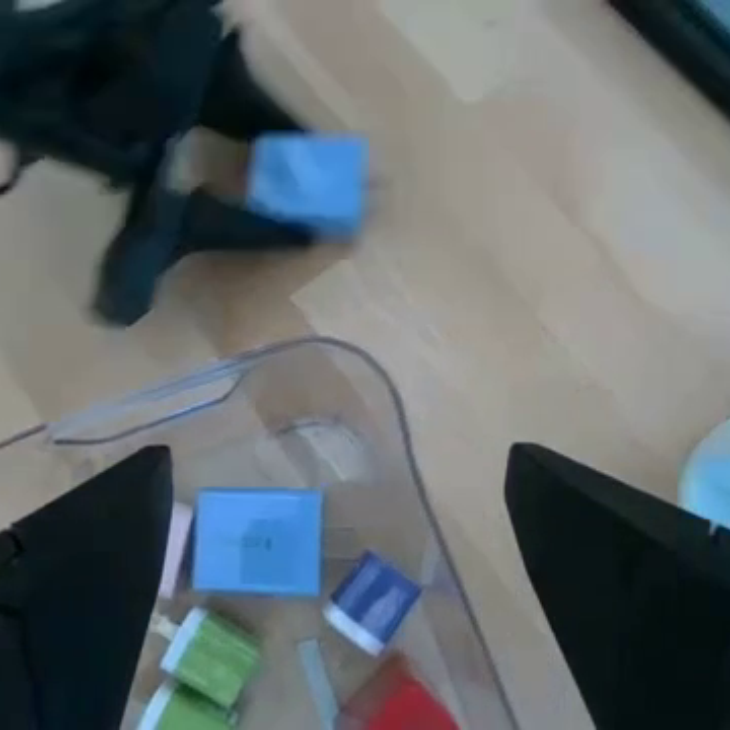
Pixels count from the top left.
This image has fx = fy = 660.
### Distance between end-effector fingertips and the bluish block near (309, 179) in mm?
~242mm

